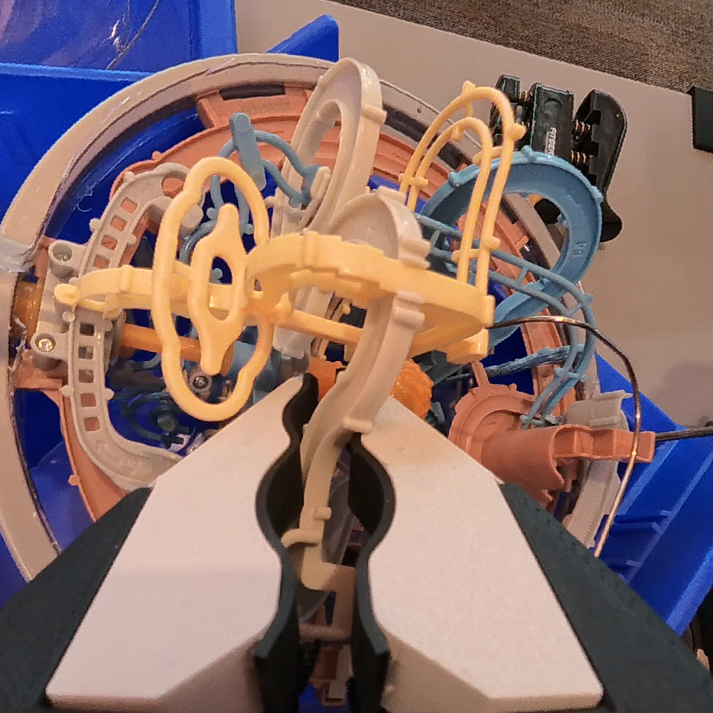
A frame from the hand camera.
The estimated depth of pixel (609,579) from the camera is 8 cm.
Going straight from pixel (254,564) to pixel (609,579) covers 5 cm.
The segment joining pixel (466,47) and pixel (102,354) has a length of 32 cm.
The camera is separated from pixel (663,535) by 19 cm.
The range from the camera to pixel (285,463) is 10 cm.
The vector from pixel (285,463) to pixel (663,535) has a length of 15 cm.
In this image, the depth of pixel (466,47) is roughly 37 cm.
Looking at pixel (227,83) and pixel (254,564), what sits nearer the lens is pixel (254,564).
